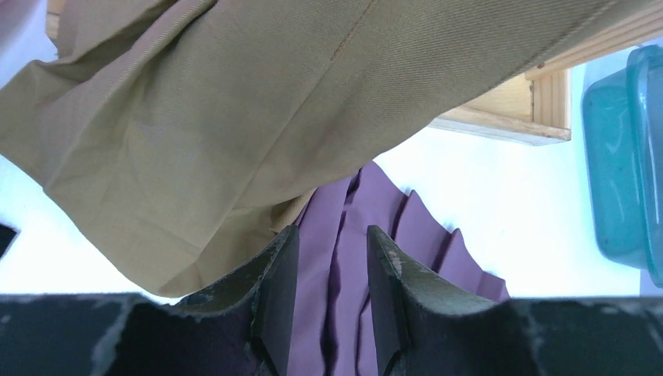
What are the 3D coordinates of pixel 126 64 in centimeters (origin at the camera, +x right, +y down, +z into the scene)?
(-9.0, -5.3, 14.2)

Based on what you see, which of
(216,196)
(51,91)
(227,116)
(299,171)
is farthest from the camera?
(51,91)

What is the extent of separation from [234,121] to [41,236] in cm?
21.9

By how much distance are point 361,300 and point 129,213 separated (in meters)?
0.218

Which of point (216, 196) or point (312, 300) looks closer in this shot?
point (216, 196)

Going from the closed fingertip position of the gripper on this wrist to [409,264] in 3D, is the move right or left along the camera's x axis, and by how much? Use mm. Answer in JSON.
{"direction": "right", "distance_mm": 23}

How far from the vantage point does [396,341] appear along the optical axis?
0.244 feet

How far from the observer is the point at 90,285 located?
0.892 feet

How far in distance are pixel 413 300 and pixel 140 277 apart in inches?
10.07

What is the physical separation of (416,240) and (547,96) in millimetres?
292

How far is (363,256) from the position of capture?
1.089 ft

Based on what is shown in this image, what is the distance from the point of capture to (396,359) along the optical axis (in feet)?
0.248

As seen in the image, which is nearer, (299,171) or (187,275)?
(299,171)

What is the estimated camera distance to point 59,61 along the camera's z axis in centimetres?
20.8

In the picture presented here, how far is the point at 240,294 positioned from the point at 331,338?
28.4cm

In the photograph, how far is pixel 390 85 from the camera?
0.390ft

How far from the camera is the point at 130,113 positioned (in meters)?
0.176

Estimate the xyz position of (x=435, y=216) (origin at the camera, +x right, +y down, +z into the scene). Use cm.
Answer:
(12.3, 3.4, 42.0)

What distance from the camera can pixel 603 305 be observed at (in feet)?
0.107

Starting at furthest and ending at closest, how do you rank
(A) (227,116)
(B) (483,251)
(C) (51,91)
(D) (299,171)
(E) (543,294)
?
(E) (543,294), (B) (483,251), (C) (51,91), (D) (299,171), (A) (227,116)

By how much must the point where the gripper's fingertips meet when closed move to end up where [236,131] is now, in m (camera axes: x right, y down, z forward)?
(-0.047, -0.047, 0.015)

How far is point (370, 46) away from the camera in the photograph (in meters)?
0.113

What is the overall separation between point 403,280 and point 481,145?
42.4 centimetres

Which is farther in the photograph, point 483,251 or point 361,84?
point 483,251

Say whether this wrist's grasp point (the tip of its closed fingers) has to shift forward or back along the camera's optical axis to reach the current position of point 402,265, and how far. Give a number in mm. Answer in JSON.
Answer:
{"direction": "back", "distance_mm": 54}

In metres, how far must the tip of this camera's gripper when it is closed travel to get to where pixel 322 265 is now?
0.169

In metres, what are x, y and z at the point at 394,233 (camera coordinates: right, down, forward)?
(0.063, 0.048, 0.369)
